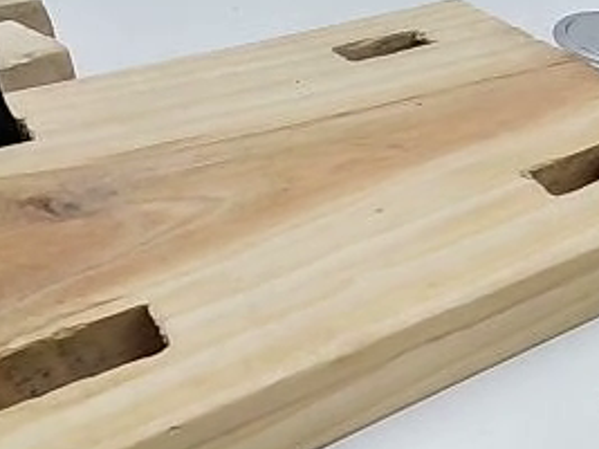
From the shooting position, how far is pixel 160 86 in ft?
0.704

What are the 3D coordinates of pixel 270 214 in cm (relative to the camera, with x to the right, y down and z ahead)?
(-0.7, -0.2, 16.5)

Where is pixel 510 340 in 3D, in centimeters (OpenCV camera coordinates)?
(5.0, 2.7, 15.8)

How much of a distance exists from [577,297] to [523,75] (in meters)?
0.089

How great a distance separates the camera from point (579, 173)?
0.638 feet

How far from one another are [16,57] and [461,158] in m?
0.146

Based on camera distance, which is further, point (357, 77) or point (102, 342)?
point (357, 77)

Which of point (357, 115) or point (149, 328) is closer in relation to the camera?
point (149, 328)

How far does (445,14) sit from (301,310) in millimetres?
164

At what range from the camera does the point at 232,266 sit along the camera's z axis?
0.149 meters

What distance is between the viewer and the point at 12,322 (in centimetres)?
13.4

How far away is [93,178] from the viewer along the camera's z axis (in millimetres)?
175

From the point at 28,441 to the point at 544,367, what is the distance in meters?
0.117

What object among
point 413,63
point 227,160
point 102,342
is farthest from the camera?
point 413,63

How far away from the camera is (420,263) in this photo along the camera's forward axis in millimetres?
151

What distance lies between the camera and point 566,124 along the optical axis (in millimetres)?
202

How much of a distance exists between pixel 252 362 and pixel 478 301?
5.1 centimetres

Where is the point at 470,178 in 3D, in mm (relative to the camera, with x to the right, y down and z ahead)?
(44, -11, 179)

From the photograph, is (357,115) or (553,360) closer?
(553,360)

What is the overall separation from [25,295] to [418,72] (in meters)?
0.143

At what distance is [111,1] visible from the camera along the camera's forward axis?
0.330 meters

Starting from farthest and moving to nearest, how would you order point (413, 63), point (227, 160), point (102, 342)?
point (413, 63) → point (227, 160) → point (102, 342)

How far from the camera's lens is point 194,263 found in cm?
14.9
